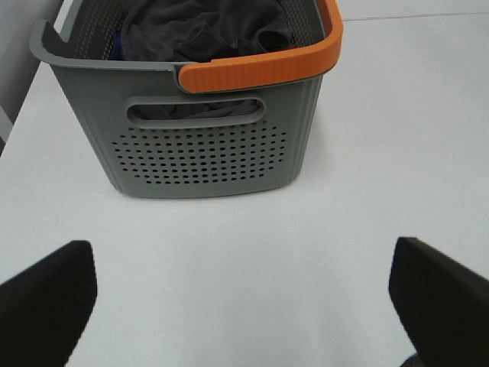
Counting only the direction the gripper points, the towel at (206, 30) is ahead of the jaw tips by 15.8 inches.
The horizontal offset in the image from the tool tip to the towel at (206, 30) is 1.6 inches to the left.
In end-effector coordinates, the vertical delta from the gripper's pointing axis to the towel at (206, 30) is 2.5 inches up.
